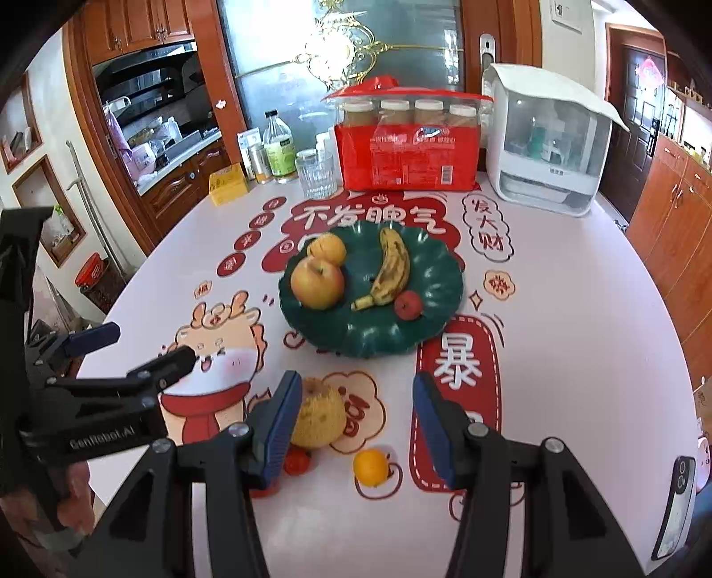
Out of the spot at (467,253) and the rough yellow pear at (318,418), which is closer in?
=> The rough yellow pear at (318,418).
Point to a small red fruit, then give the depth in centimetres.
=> (408,305), 30.4 centimetres
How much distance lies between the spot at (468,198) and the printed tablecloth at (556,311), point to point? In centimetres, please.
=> About 30.5 centimetres.
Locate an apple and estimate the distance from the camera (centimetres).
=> (317,282), 30.8 centimetres
